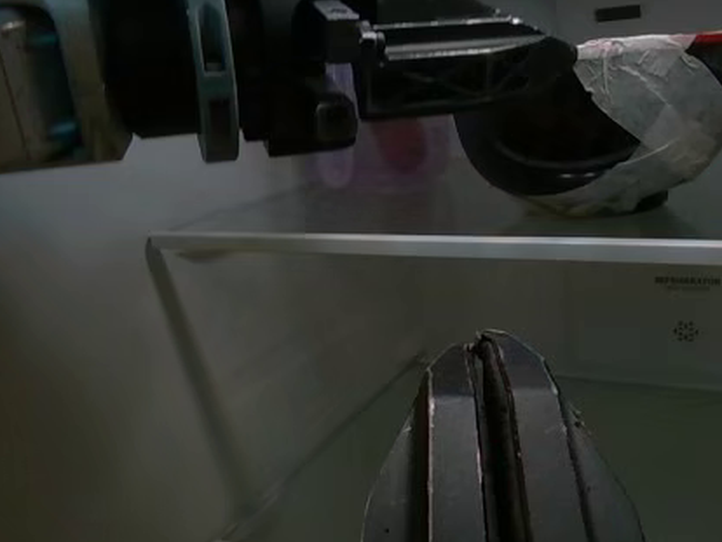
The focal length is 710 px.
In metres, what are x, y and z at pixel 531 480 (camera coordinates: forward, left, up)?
(0.075, -0.018, -0.022)

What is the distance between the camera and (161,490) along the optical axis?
14.95 inches

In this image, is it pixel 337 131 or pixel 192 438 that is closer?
pixel 337 131

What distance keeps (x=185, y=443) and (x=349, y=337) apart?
16.0cm

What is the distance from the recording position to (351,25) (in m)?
0.191

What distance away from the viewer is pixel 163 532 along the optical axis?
38.2 centimetres

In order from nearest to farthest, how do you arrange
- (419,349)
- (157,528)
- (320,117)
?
(320,117), (157,528), (419,349)

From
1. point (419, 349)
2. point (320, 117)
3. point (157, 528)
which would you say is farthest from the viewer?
point (419, 349)

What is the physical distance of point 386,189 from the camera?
1.534ft

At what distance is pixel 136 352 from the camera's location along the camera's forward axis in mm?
365

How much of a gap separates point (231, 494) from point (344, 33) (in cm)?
30.8

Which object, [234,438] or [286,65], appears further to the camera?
[234,438]

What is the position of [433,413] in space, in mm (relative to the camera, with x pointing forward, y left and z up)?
(86, -9, -17)

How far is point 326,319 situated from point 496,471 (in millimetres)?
420

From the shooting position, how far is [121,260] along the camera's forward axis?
13.96 inches

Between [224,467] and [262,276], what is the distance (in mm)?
114

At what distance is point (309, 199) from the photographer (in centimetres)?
45.3

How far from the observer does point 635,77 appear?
26.9cm

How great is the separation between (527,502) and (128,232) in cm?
31.7

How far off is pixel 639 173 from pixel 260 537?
0.306m

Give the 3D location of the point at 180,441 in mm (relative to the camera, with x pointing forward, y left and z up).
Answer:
(389, 95, -90)

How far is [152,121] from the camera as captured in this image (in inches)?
8.48

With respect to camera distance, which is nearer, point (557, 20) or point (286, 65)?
point (286, 65)
